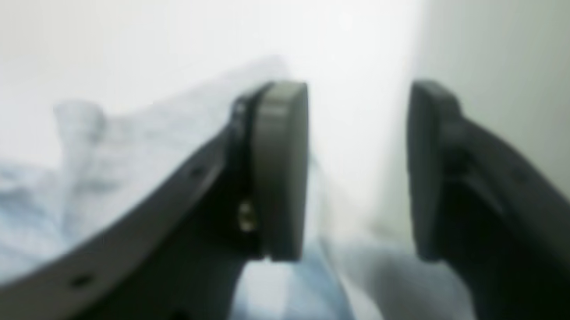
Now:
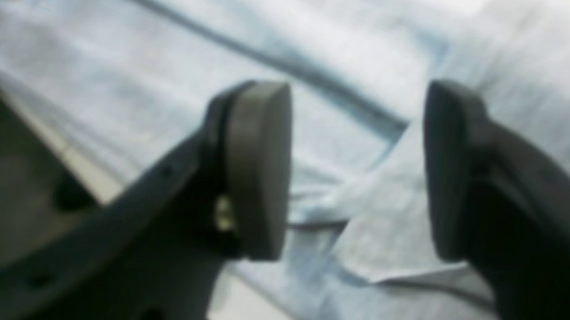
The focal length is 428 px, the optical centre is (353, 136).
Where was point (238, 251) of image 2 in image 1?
on the gripper
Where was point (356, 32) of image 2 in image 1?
out of view
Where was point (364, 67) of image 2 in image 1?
out of view
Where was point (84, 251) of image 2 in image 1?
on the gripper
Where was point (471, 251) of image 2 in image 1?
on the gripper
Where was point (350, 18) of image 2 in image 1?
out of view
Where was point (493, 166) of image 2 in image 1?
on the gripper
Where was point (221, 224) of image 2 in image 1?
on the gripper
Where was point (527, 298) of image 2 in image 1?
on the gripper
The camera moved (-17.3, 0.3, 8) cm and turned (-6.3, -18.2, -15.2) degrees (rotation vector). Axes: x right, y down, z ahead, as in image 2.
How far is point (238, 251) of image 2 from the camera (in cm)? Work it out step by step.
In image 1: it moves with the camera, so can't triangulate
Depth ≈ 9.5 cm
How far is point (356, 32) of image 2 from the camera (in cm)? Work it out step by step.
In image 1: out of view, so can't triangulate
Depth ≈ 25.4 cm
